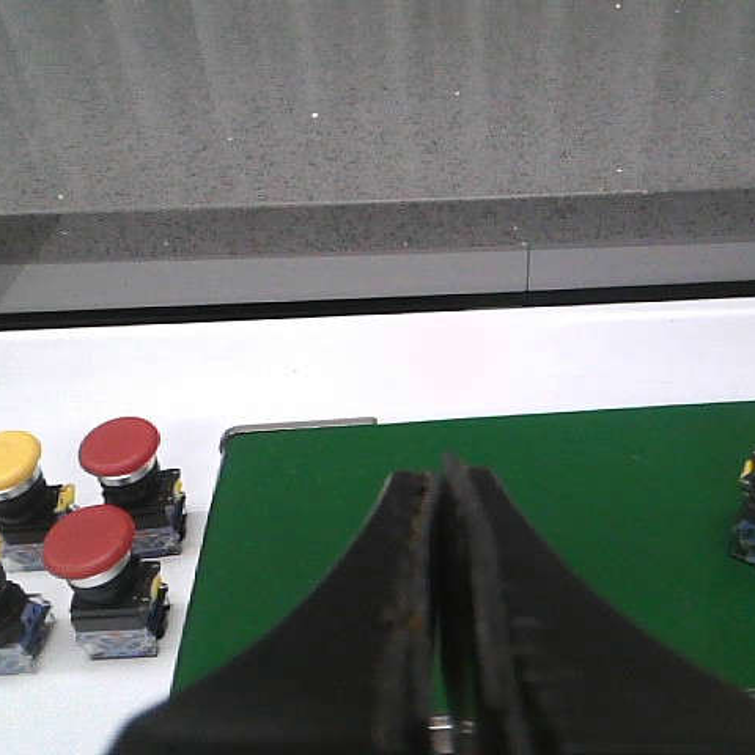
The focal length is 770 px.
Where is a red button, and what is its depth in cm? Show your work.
Pixel: (121, 444)
Endpoints: (81, 446), (156, 446)
Size in pixels = 156 - 81 = 75 px
Actual size: about 3.6 cm
Distance from the camera = focal length * actual size / size in pixels = 770 * 3.6 / 75 = 37.0 cm
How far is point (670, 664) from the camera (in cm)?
6.5
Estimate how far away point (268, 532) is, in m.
0.35
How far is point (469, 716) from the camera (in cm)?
8.6
